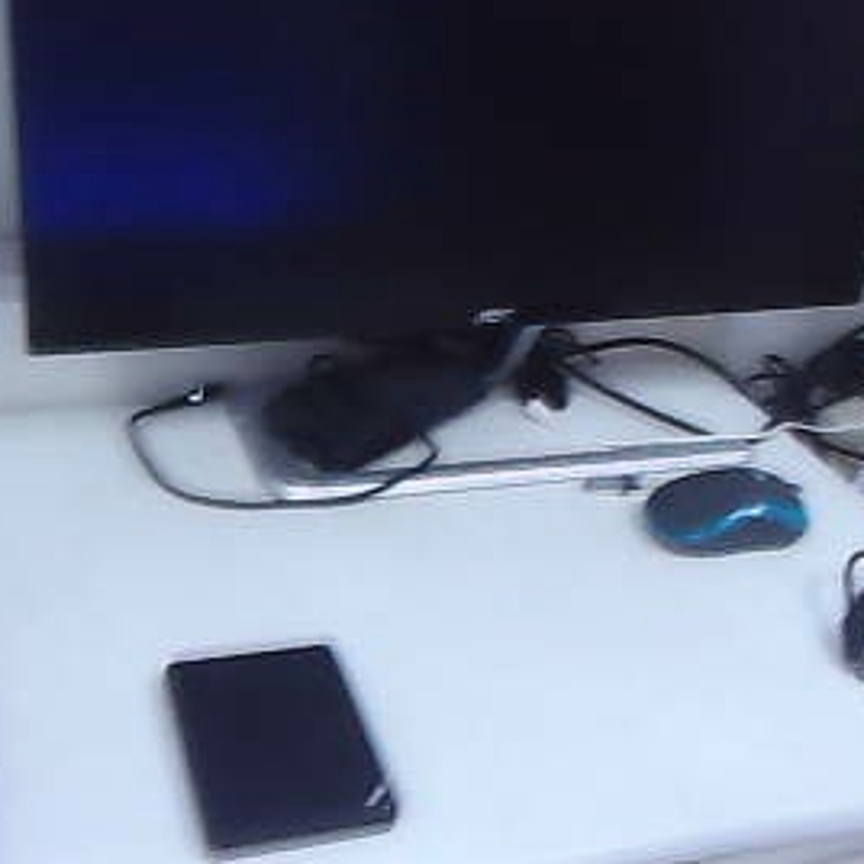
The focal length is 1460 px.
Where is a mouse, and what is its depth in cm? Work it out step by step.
Pixel: (733, 507)
Edges: (646, 510), (804, 510)
Apparent size = 804 - 646 = 158 px
Real size: about 9.3 cm
Depth = focal length * real size / apparent size = 1460 * 9.3 / 158 = 85.9 cm
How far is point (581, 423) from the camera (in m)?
0.964
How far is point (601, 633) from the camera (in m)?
0.764
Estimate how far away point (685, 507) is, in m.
0.843
